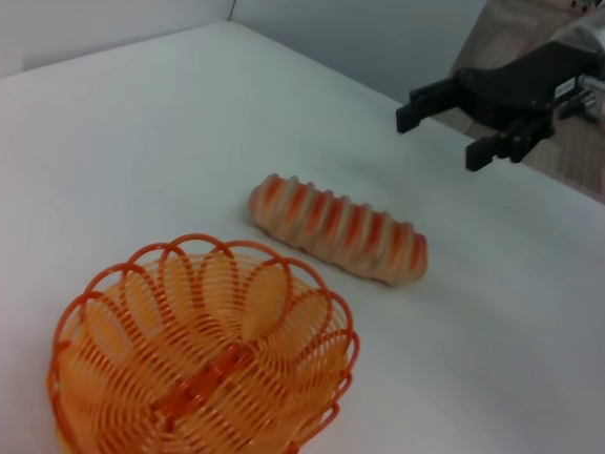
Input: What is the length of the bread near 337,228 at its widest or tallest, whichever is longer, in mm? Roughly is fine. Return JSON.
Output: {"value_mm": 142}
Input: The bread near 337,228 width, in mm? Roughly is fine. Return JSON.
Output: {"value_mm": 51}
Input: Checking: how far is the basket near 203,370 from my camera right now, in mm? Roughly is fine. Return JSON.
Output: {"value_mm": 336}
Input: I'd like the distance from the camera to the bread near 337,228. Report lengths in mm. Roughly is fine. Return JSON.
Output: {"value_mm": 460}
